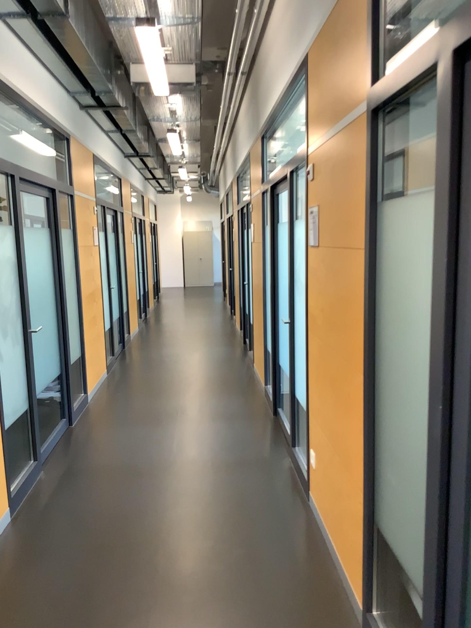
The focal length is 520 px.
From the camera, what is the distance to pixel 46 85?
4145 mm

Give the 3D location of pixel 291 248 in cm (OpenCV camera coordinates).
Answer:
(46, -48, 419)

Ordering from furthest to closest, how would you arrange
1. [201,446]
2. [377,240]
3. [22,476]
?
[201,446] → [22,476] → [377,240]

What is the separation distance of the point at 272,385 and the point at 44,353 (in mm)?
2053

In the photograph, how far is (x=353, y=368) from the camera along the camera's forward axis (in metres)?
2.16

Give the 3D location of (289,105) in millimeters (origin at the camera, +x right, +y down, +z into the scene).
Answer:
(402, -1473, 3801)

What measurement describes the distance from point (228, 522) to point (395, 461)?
153 cm

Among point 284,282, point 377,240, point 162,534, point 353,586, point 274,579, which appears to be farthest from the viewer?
point 284,282

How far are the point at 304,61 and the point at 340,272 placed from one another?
1543mm

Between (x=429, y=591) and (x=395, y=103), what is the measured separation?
157 centimetres

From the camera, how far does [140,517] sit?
3.05 metres

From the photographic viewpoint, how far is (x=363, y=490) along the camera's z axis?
2113mm

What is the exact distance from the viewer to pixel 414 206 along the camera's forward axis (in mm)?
1549

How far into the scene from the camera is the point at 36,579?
2512 mm

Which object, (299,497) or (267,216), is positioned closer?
(299,497)

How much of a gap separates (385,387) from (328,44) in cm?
157

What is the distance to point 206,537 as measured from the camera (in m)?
2.84

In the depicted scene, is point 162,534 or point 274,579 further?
point 162,534

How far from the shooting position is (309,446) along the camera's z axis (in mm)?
2996

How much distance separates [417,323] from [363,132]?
2.62 ft

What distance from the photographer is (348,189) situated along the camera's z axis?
215 cm

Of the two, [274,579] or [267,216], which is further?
[267,216]

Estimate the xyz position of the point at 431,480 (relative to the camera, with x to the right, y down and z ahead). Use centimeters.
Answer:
(54, 47, 141)
